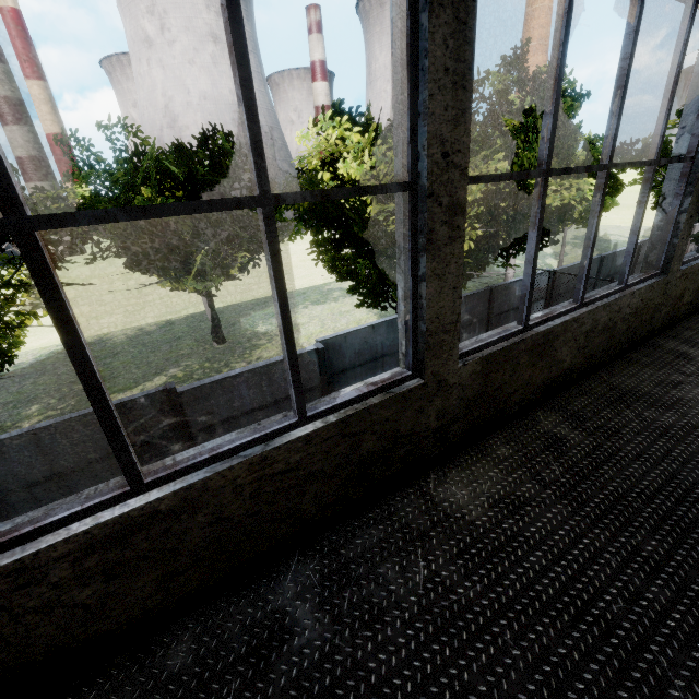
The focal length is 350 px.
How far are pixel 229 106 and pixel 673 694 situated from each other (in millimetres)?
71694

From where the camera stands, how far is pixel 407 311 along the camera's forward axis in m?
2.42

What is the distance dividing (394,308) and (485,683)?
34.2 ft

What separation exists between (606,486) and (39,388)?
19683mm

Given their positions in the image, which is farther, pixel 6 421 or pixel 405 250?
pixel 6 421

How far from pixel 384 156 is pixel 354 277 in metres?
4.33

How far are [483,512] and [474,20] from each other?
306cm

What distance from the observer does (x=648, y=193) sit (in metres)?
3.61

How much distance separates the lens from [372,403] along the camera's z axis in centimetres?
238

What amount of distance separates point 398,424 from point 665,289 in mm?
4428

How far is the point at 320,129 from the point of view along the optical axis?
895cm

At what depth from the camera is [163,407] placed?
6.32 metres

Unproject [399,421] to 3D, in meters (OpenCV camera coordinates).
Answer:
(0.37, 0.53, 2.57)

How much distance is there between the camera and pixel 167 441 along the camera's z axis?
656 centimetres

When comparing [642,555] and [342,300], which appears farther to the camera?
[342,300]

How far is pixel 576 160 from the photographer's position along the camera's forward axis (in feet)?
68.7

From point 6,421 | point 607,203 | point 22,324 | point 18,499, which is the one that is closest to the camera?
point 18,499

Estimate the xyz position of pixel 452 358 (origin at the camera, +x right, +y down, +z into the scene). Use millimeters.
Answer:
(788, 71, 2670)

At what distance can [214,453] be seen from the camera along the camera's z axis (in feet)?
6.38

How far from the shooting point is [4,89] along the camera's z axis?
4984 cm

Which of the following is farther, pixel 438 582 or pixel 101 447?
pixel 101 447

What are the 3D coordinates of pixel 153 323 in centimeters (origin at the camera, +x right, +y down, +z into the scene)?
(-1229, -161, 2191)

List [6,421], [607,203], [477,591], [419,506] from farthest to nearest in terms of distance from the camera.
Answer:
[607,203]
[6,421]
[419,506]
[477,591]
